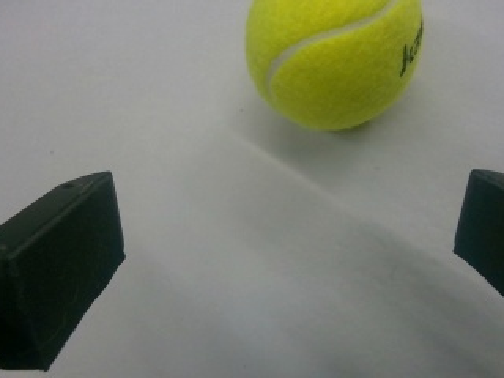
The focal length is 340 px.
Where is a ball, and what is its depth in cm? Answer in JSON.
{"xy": [334, 60], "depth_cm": 10.5}
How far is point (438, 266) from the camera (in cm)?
12.3
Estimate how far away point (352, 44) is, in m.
0.10
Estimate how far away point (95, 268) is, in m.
0.08
